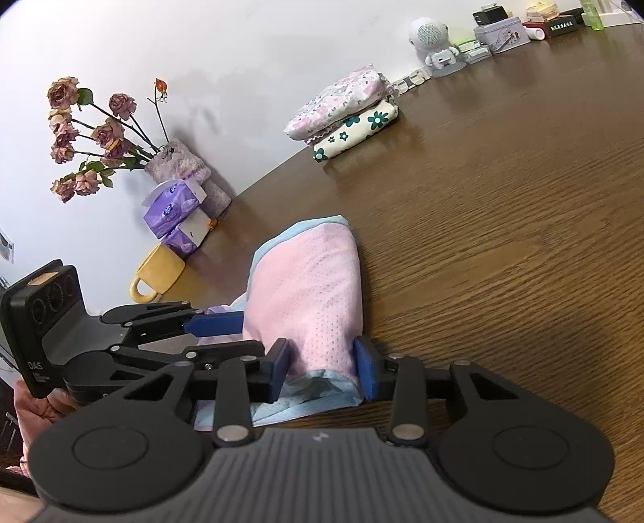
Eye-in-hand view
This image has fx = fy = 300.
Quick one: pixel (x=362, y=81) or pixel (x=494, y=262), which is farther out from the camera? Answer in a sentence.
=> Comparing pixel (x=494, y=262) with pixel (x=362, y=81), the object at greater depth is pixel (x=362, y=81).
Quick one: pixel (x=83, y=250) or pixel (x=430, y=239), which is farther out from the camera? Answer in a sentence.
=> Comparing pixel (x=430, y=239) with pixel (x=83, y=250), the object at greater depth is pixel (x=83, y=250).
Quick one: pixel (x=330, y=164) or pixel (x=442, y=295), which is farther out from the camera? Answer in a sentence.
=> Comparing pixel (x=442, y=295) with pixel (x=330, y=164), the object at greater depth is pixel (x=330, y=164).
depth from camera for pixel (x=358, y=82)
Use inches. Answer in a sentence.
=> The z-distance from the camera to pixel (x=358, y=82) is 15.7 inches.
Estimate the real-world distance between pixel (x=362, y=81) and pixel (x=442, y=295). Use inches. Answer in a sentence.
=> Going straight from pixel (x=362, y=81) to pixel (x=442, y=295) covers 15.2 inches.
